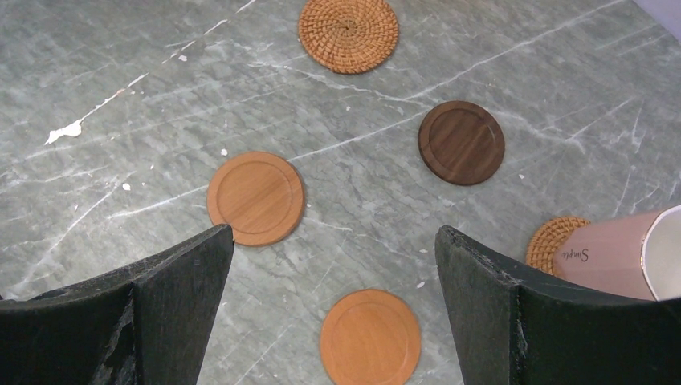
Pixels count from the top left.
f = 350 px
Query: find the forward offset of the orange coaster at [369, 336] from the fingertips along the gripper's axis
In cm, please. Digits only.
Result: 1.8
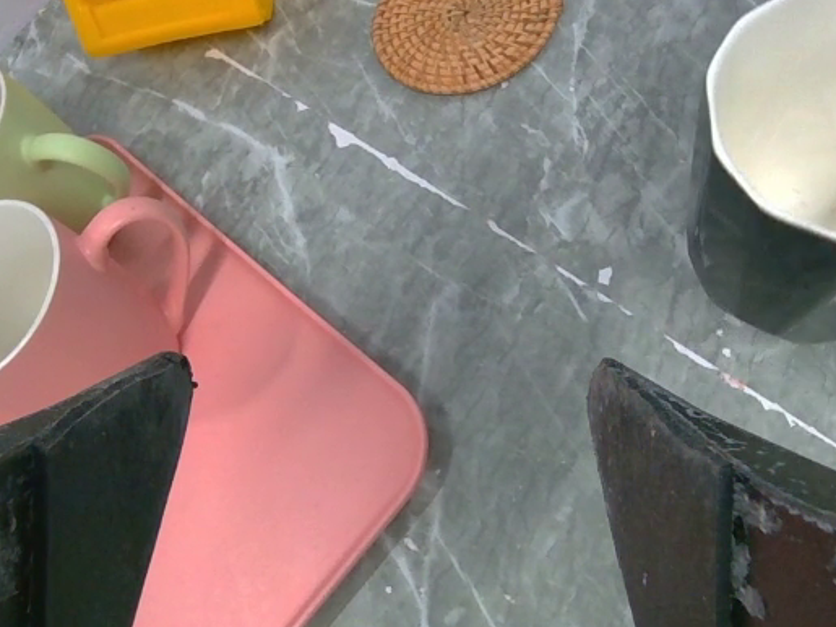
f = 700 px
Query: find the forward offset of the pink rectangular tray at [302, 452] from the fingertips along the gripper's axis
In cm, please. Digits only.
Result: 6.2
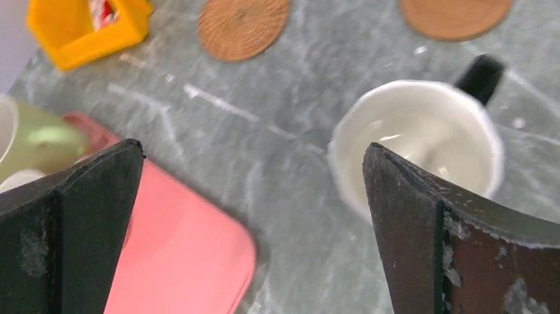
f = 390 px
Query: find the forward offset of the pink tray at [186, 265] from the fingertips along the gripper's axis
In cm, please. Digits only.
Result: 2.3
